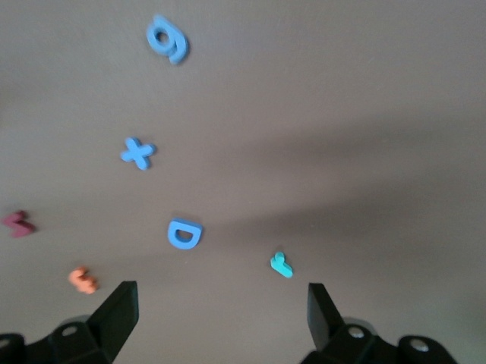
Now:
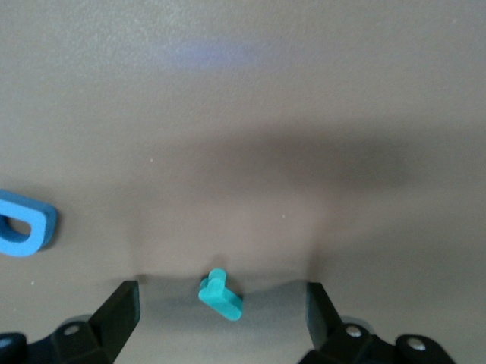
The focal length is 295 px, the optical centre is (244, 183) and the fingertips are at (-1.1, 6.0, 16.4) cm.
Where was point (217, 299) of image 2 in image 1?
[280, 267]
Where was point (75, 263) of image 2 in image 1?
[210, 251]
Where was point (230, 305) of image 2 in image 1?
[287, 269]
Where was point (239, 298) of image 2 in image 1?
[291, 266]
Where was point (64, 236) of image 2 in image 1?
[206, 237]
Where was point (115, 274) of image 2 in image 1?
[230, 256]
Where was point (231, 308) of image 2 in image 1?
[287, 271]
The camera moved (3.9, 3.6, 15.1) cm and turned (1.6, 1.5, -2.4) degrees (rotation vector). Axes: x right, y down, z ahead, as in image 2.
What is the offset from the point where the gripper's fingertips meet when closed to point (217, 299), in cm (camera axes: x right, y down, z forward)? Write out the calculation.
Same point in image 1: (280, 267)
Lens distortion: small
With the camera's turn undone = (280, 267) rotated by (-1.6, -1.5, 2.4) degrees = (269, 277)
Disparity in x = 269 - 217 = 52 px
Pixels from centre = 269 - 244 = 25 px
Depth = (focal length × move right - pixels from centre × move ahead) / disparity = (295 × 3.9 - 25 × 15.1) / 52 = (1150.5 - 377.5) / 52 = 773 / 52 = 14.9 cm
Right of the camera = (x - centre x) × depth / focal length = (217 - 244) × 14.9 / 295 = -1.4 cm
Down from the camera = (y - centre y) × depth / focal length = (299 - 183) × 14.9 / 295 = 5.9 cm
Offset = (right, down, depth) - fingertips = (-1.4, 5.9, 14.9) - (-1.1, 6.0, 16.4) = (-0.3, -0.1, -1.5) cm
Between the fingers? yes
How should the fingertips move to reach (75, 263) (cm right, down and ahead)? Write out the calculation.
Same point in image 1: (210, 251)
Lens distortion: small
With the camera's turn undone = (210, 251) rotated by (-1.6, -1.5, 2.4) degrees = (199, 258)
Disparity in x = 199 - 75 = 124 px
Pixels from centre = 199 - 244 = -45 px
Depth = (focal length × move right - pixels from centre × move ahead) / disparity = (295 × 3.9 - (-45) × 15.1) / 124 = (1150.5 - (-679.5)) / 124 = 1830 / 124 = 14.8 cm
Right of the camera = (x - centre x) × depth / focal length = (75 - 244) × 14.8 / 295 = -8.5 cm
Down from the camera = (y - centre y) × depth / focal length = (263 - 183) × 14.8 / 295 = 4.0 cm
Offset = (right, down, depth) - fingertips = (-8.5, 4.0, 14.8) - (-1.1, 6.0, 16.4) = (-7.4, -2.0, -1.6) cm
Between the fingers? no
